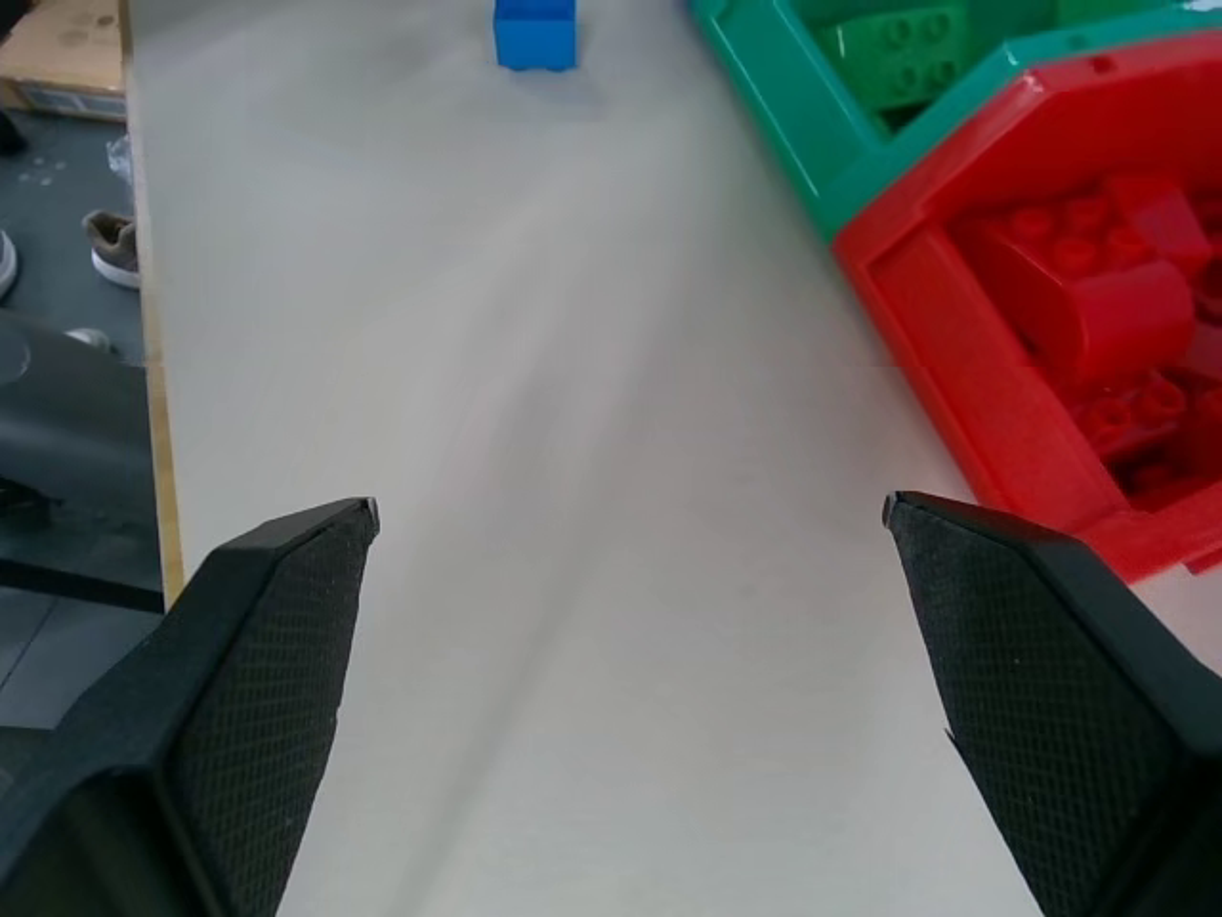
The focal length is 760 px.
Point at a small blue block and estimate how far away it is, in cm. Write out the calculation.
Pixel: (537, 29)
Endpoints: (495, 35), (575, 35)
Size in pixels = 575 - 495 = 80 px
Physical size ≈ 3.1 cm
Depth = focal length * physical size / size in pixels = 760 * 3.1 / 80 = 29.4 cm
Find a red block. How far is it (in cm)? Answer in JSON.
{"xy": [1058, 358], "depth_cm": 19.5}
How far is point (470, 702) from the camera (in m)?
0.20
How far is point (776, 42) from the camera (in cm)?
24.3
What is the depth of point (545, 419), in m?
0.24
